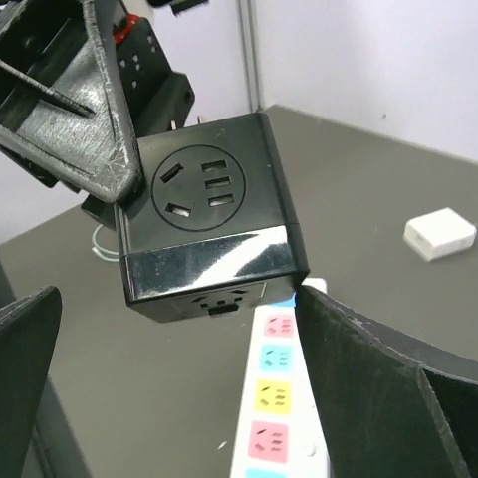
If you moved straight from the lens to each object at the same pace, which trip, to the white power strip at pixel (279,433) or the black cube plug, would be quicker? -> the black cube plug
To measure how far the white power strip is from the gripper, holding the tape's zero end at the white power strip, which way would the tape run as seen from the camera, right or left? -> left
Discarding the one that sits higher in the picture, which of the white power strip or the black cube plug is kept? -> the white power strip
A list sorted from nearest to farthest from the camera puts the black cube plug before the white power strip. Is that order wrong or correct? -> correct
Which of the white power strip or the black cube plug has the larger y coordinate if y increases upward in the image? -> the black cube plug
